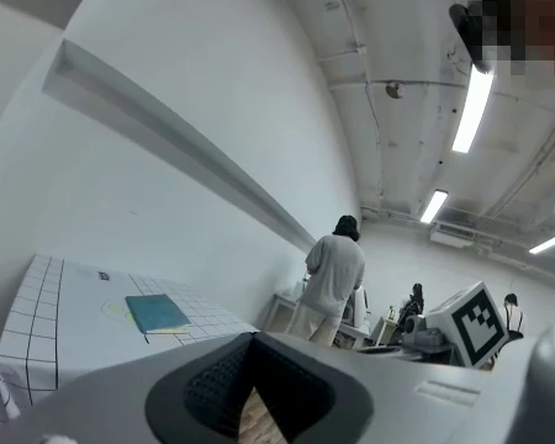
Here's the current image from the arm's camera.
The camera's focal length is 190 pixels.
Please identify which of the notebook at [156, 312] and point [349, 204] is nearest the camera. the notebook at [156, 312]
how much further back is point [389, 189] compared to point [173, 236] 9.0 feet
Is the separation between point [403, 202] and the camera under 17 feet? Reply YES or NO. YES
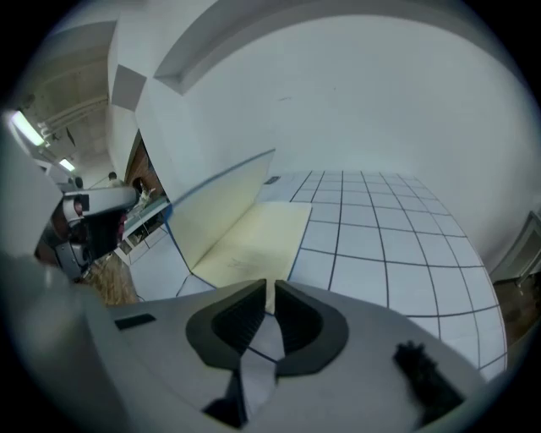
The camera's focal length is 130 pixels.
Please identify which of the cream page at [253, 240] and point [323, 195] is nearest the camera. the cream page at [253, 240]
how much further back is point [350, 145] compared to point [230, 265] 0.6 feet
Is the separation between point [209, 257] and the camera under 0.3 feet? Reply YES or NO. NO
